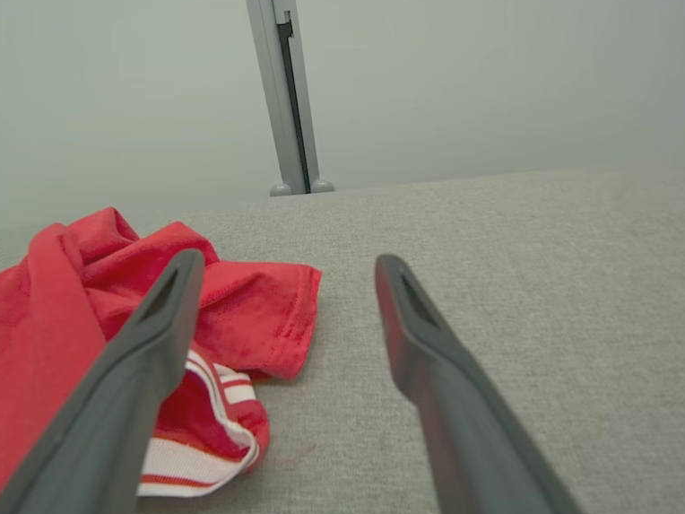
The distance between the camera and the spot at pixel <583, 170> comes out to 42.2 cm.
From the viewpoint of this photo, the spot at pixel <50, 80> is 64.6 cm away.
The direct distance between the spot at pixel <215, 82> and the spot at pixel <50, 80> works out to 27.6 cm.
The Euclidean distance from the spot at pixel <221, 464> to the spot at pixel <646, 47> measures 72.5 cm.
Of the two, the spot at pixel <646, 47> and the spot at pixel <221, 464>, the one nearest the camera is the spot at pixel <221, 464>.
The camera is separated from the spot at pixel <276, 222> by 38.5 cm.
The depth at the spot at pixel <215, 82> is 64.8 cm.
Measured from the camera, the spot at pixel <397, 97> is 65.5 cm away.
